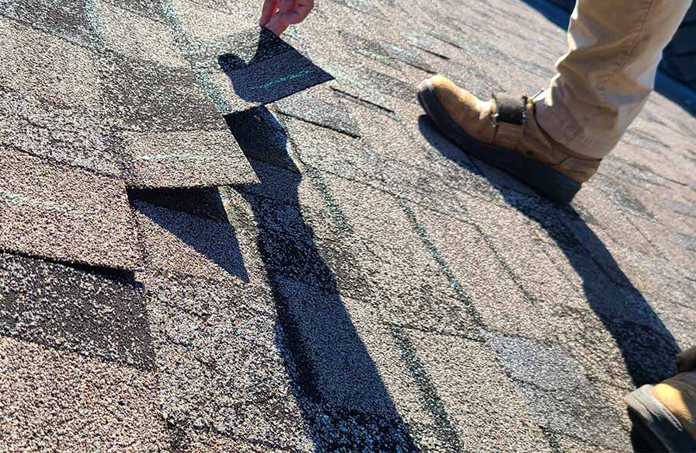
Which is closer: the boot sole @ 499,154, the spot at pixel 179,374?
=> The spot at pixel 179,374 is nearer the lens.
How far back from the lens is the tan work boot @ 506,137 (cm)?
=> 166cm, roughly.
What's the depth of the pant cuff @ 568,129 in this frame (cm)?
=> About 162cm.
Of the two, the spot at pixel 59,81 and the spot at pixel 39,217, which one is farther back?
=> The spot at pixel 59,81 sits farther back.
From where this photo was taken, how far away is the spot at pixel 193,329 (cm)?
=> About 104cm from the camera.
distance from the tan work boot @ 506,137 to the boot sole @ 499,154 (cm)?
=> 3cm or so.
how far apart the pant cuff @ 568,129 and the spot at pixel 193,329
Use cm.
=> Around 79cm.
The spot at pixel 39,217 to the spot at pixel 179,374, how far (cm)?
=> My estimate is 21cm.
